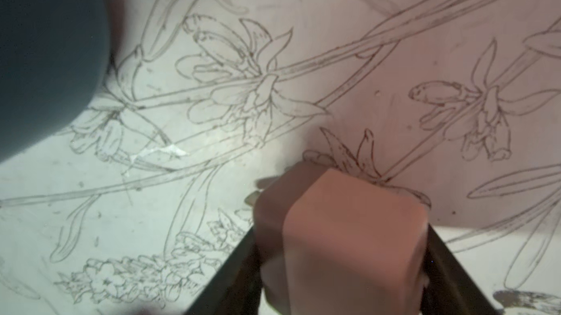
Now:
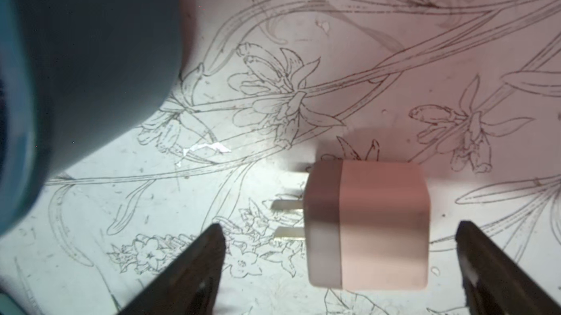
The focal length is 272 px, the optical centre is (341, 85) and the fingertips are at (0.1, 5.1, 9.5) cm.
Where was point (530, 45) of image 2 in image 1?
out of view
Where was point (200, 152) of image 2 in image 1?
[151, 157]
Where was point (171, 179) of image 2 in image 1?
[119, 193]
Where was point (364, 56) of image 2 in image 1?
[349, 24]
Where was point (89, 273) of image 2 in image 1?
[37, 307]
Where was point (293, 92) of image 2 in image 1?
[260, 75]
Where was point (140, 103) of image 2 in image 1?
[57, 101]
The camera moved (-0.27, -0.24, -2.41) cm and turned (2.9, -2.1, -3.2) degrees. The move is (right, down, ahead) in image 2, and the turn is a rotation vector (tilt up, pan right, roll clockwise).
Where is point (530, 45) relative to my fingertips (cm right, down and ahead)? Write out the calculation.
Same point in image 1: out of view, so can't triangulate
Estimated depth ≈ 10.2 cm
Right of the camera = (x − centre x) × depth / focal length = (530 − 341) × 10.2 / 272 = 7.1 cm
Down from the camera = (y − centre y) × depth / focal length = (45 − 85) × 10.2 / 272 = -1.5 cm
From the fingertips = (right, down, depth) − fingertips = (7.1, -1.5, 10.2) − (0.1, 5.1, 9.5) = (7.0, -6.6, 0.7) cm
Would closing now pinch that exact spot? no
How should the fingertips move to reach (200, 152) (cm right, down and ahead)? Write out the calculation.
Same point in image 1: (151, 157)
Lens distortion: small
Without the rotation = (151, 157) rotated by (-2.9, 2.1, 3.2) degrees = (159, 160)
Disparity in x = 159 − 200 = -41 px
Pixels from centre = 159 − 341 = -182 px
Depth = (focal length × move right − pixels from centre × move ahead) / disparity = (272 × (-0.27) − (-182) × (-2.41)) / (-41) = (-73.44 − 438.62) / (-41) = -512.06 / (-41) = 12.5 cm
Right of the camera ≈ -6.5 cm
Down from the camera ≈ 2.9 cm
From the fingertips = (right, down, depth) − fingertips = (-6.5, 2.9, 12.5) − (0.1, 5.1, 9.5) = (-6.6, -2.2, 3.0) cm
Would closing now pinch that exact spot? no
